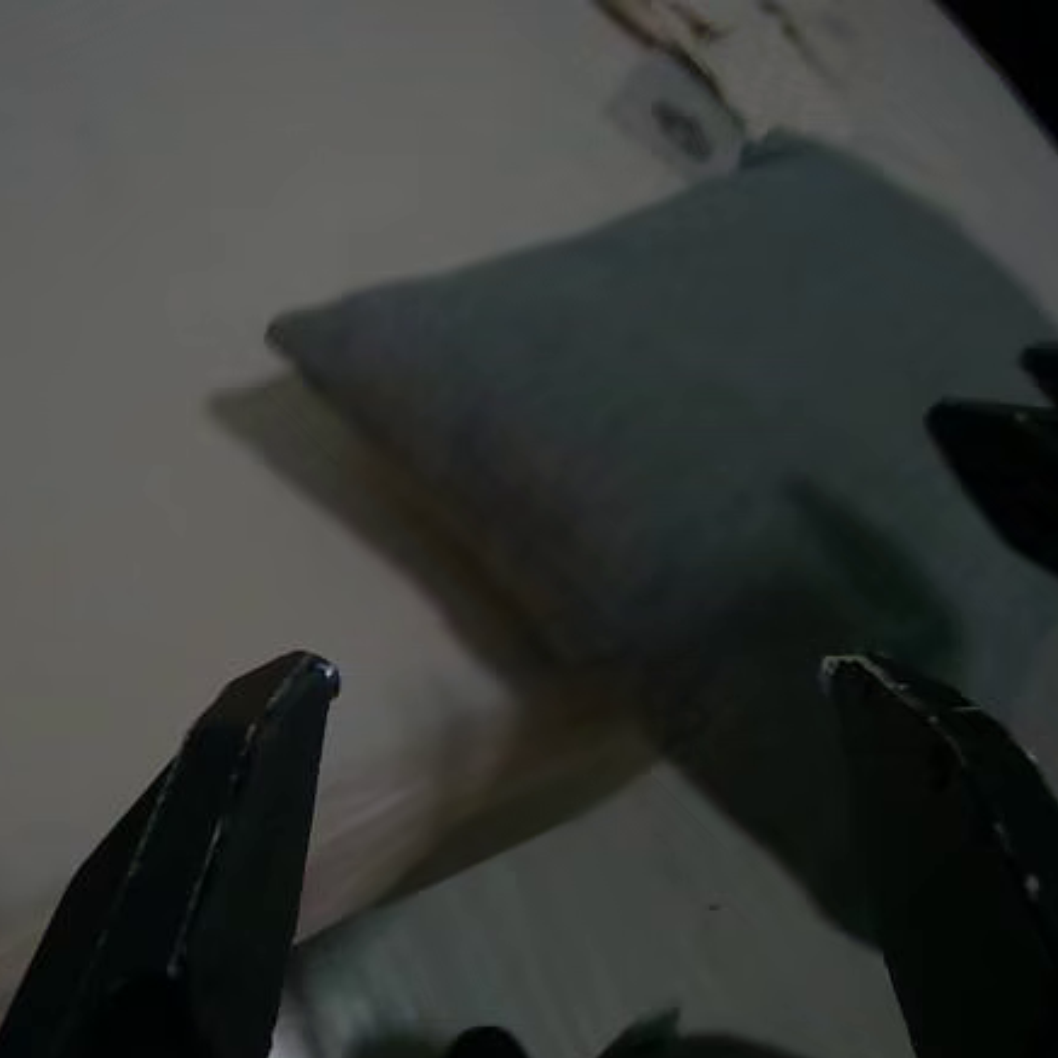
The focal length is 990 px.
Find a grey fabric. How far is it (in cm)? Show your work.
Pixel: (659, 410)
Endpoints: (547, 245), (1013, 680)
Span in the image = √((1013 - 547)² + (680 - 245)²) = 637 px
Physical span ≈ 22.6 cm
Depth = focal length · physical span / span in the image = 990 · 22.6 / 637 = 35.1 cm
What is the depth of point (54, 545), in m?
0.34
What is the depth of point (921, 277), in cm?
44.3
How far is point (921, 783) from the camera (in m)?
0.09
